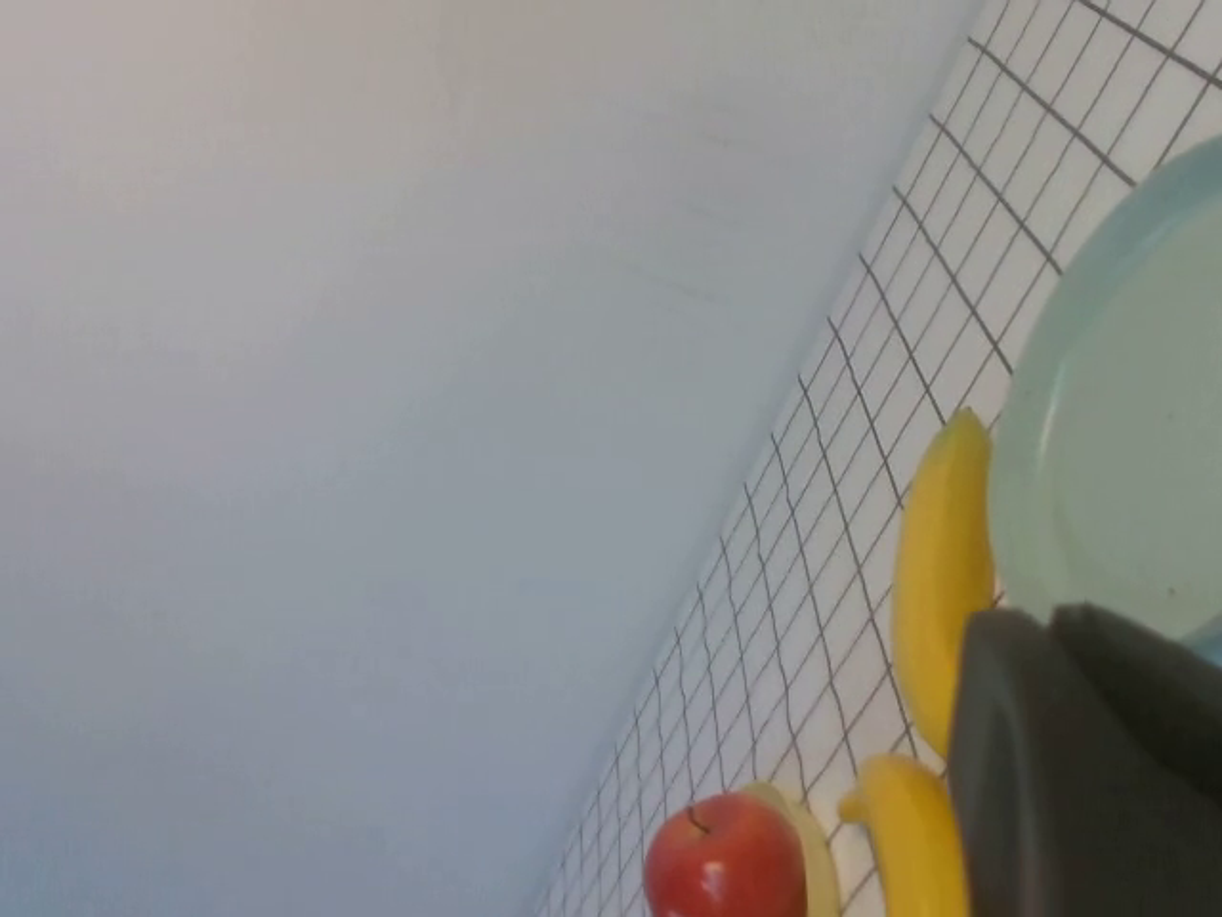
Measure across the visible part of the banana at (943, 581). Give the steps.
Physical span: about 3.9 cm
Endpoints: (897, 576), (993, 588)
Apparent span = sqrt((993 - 897)^2 + (588 - 576)^2) = 97 px
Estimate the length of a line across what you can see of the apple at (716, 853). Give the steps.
Physical span: about 7.4 cm
Endpoints: (648, 853), (802, 853)
Apparent span = 802 - 648 = 154 px
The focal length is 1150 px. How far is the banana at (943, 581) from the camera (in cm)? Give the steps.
Distance = focal length * physical span / apparent span = 1150 * 3.9 / 97 = 46.2 cm
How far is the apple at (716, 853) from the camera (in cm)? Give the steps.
Distance = focal length * physical span / apparent span = 1150 * 7.4 / 154 = 55.3 cm
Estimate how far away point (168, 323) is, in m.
0.770
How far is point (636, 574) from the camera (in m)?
0.911
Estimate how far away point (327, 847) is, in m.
1.042
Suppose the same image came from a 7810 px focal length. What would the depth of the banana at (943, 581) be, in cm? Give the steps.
Distance = focal length * physical span / apparent span = 7810 * 3.9 / 97 = 314.0 cm
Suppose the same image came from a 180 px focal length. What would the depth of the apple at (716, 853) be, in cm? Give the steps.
Distance = focal length * physical span / apparent span = 180 * 7.4 / 154 = 8.6 cm
